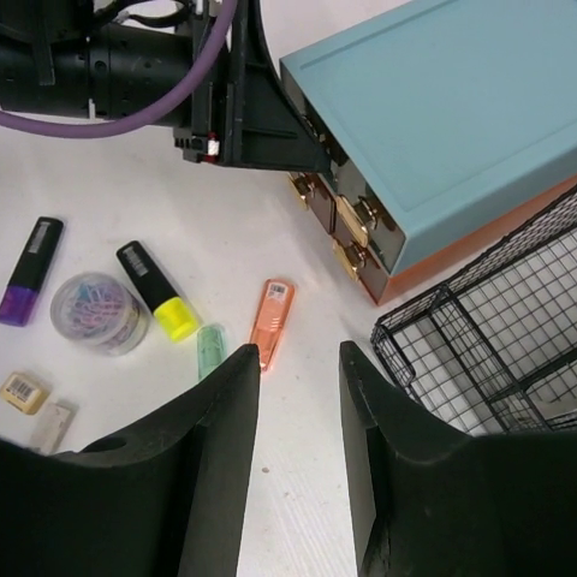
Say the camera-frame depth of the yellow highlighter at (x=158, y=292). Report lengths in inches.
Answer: 16.2 in
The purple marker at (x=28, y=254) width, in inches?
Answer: 1.1 in
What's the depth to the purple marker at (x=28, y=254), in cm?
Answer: 42.6 cm
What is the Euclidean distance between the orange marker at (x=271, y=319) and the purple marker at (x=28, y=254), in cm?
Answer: 23.0 cm
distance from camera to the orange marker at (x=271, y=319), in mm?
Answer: 408 mm
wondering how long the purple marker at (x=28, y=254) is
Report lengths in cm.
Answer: 10.5 cm
